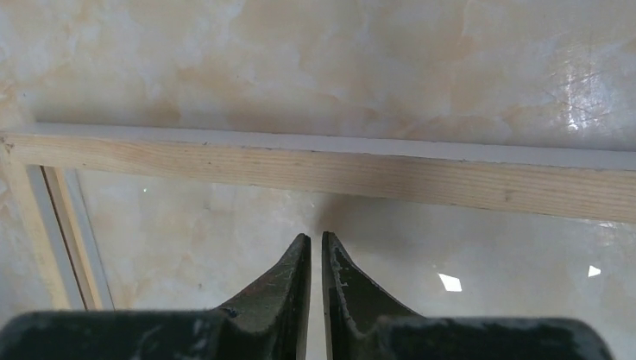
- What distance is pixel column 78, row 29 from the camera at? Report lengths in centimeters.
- 16.2cm.
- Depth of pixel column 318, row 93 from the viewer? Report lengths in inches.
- 5.3in.
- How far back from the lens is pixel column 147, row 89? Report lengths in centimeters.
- 16.0cm.
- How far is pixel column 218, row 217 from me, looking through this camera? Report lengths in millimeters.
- 170mm.
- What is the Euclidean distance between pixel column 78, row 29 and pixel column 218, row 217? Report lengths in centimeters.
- 10.0cm.
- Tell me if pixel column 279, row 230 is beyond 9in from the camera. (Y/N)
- N.
